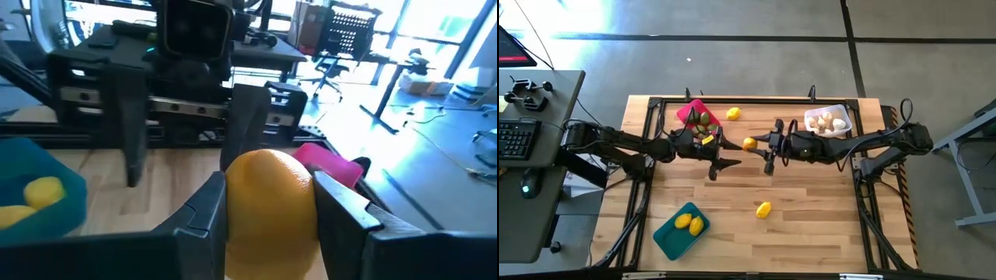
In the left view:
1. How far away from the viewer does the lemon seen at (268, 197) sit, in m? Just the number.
0.089
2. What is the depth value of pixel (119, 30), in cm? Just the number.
102.3
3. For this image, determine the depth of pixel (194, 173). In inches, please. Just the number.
19.6
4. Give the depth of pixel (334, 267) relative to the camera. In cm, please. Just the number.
8.7
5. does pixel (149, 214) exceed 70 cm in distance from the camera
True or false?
False
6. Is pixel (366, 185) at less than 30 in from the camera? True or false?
True
